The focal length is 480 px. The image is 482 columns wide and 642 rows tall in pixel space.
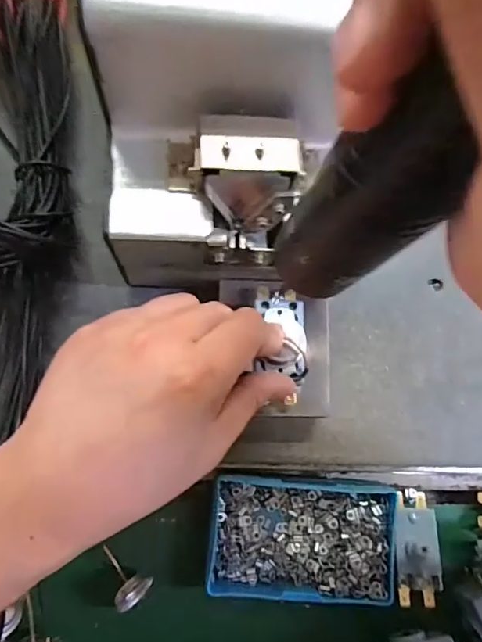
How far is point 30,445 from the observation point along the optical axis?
19.0 cm

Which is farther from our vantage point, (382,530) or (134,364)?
(382,530)

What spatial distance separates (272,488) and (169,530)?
0.253 ft

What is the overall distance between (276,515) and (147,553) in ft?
0.290

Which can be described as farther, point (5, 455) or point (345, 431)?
point (345, 431)

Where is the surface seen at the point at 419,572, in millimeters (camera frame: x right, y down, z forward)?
(109, 154, 285)

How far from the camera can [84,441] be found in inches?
7.38

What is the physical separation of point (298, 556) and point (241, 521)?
4.3 centimetres

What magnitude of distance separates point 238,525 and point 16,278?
0.661 feet

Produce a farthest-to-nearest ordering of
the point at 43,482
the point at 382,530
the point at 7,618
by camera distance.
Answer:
the point at 382,530, the point at 7,618, the point at 43,482

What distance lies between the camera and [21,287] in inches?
10.92

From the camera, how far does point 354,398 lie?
30.2cm

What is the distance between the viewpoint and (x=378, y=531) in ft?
0.971

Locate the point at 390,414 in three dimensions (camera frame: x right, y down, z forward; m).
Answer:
(0.096, 0.060, 0.302)

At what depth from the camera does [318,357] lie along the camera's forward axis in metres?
0.278

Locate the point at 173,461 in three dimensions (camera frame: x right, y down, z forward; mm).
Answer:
(-28, 58, 195)

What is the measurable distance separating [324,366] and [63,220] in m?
0.175

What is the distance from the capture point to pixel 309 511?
0.995ft

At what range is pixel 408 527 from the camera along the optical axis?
29.7 centimetres

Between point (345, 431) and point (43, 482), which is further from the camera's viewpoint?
point (345, 431)

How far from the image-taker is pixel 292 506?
0.304 meters

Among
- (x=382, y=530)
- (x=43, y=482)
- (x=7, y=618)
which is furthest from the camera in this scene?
(x=382, y=530)
